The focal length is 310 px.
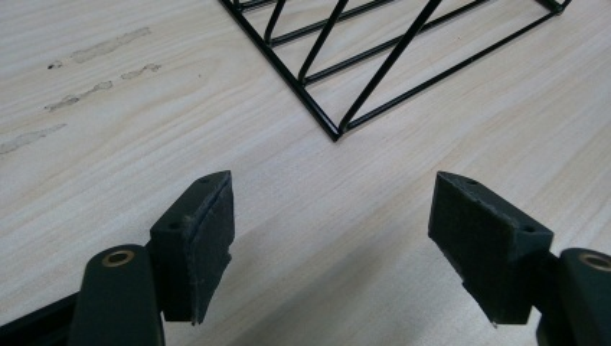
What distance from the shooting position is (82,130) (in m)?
0.136

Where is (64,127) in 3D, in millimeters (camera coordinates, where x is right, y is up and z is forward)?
(-106, 20, 136)

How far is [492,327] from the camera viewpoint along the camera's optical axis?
0.119 meters

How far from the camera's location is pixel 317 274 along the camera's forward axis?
12.1 cm

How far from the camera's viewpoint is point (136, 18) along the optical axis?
16.9 cm

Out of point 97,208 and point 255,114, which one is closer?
point 97,208

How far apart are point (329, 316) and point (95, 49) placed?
16.7 cm

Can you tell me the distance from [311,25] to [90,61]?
11.6 cm

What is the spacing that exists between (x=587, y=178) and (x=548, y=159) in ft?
0.065

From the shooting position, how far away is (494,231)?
0.072m

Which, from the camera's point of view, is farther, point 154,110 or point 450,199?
point 154,110

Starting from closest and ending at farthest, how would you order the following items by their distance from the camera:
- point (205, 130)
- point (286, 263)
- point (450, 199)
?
point (450, 199)
point (286, 263)
point (205, 130)

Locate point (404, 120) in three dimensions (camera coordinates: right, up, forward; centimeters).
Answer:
(5.0, 2.7, 15.8)

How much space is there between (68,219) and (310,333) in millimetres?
102

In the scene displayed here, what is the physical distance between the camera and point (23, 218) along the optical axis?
0.118m

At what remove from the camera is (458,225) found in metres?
0.085

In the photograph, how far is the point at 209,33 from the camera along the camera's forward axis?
0.169m
